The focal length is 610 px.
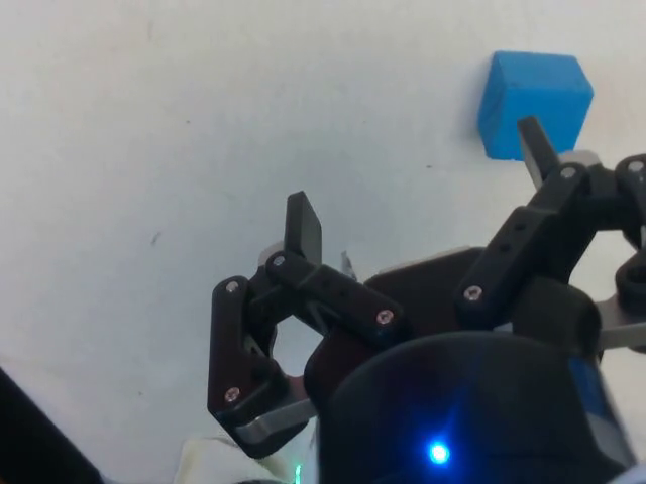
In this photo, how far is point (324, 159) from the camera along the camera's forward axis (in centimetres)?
43.4

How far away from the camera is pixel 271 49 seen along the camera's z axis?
38.7 centimetres

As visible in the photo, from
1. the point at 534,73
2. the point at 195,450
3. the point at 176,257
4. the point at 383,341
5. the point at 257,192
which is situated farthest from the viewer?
the point at 195,450

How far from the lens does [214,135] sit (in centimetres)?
42.8

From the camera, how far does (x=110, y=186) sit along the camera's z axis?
1.519ft

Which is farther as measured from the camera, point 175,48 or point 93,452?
point 93,452

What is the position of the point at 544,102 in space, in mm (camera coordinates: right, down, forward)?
(121, -83, 340)

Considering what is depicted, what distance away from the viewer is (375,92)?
1.310 feet

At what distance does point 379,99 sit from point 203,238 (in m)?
0.181

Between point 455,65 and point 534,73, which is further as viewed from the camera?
point 455,65

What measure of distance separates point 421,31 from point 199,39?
13.7 cm

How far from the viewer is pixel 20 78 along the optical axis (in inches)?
16.23

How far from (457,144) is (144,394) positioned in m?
0.409

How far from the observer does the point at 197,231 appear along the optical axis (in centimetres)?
48.4

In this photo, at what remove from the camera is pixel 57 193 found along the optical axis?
47.1 centimetres

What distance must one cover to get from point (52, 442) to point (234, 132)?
47.4 cm

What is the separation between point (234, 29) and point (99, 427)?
479 mm

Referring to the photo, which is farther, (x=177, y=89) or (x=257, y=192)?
(x=257, y=192)

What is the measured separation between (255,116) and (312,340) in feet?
0.719

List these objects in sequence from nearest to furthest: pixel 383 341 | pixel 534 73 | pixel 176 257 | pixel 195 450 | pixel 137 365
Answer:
1. pixel 383 341
2. pixel 534 73
3. pixel 176 257
4. pixel 137 365
5. pixel 195 450

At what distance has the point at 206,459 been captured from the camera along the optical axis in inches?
27.15

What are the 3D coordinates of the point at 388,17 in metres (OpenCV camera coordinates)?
(0.038, -0.141, 0.369)

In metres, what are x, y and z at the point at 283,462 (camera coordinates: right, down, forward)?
(-0.045, 0.228, 0.670)
